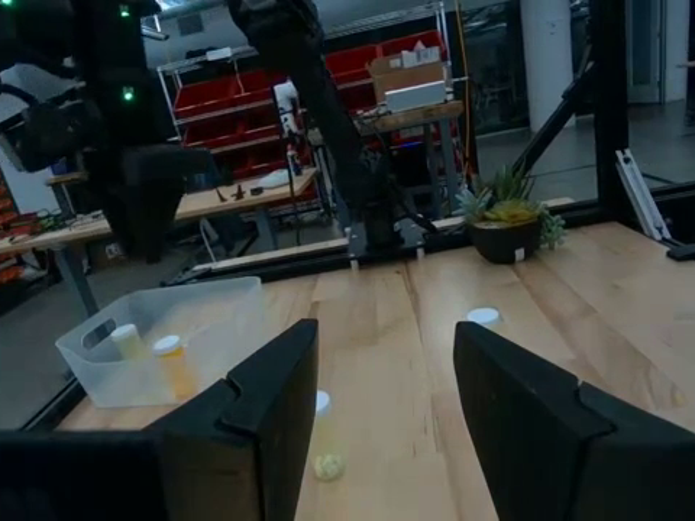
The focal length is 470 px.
For this image, determine the depth of the spot at pixel [582, 225]. -> 74.9 centimeters.
how much behind the spot at pixel [617, 159] is the spot at pixel [536, 71] -> 371.4 centimeters.
What is the depth value of the spot at pixel [93, 381]? -> 49.3 centimeters.
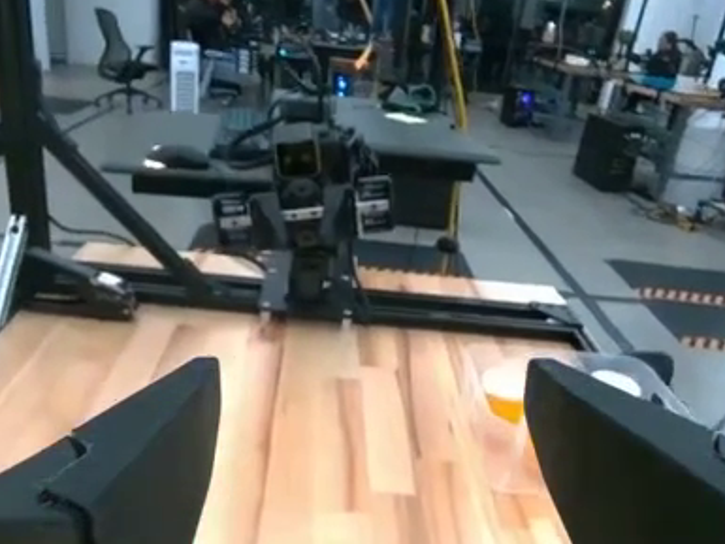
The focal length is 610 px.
For this image, determine the depth of the spot at pixel [692, 96]. -> 483.8 centimeters.
how much behind the spot at pixel [196, 328] is the spot at pixel [718, 104] -> 396.3 centimeters.
What is the depth value of the spot at pixel [236, 12]? -> 476.0 centimeters.
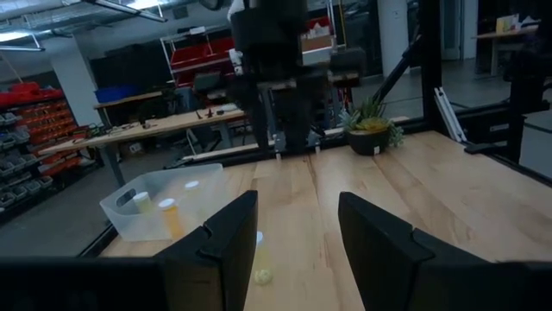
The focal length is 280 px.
For this image, determine the depth of the spot at pixel [111, 153]. -> 290.7 centimeters.
how much behind the spot at pixel [285, 219] is the spot at pixel [105, 180] -> 357.0 centimeters.
What is the depth value of the spot at pixel [507, 142]? -> 74.2 centimeters.
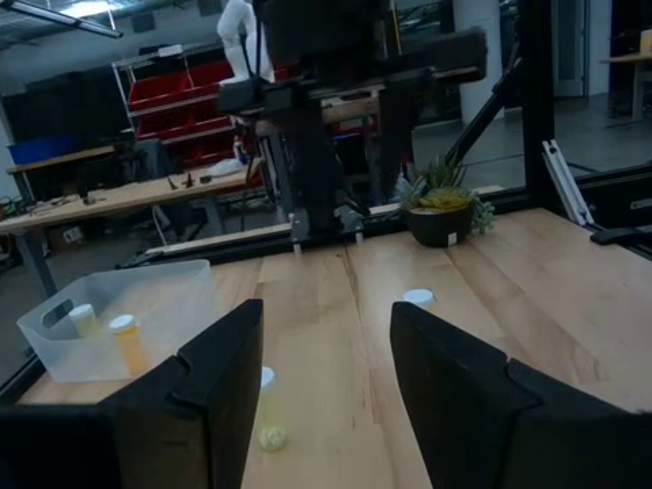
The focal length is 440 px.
For this image, determine the depth of the spot at pixel [67, 56]. -> 451.1 centimeters.
What is the depth value of the spot at pixel [295, 72]? -> 30.8 centimeters.
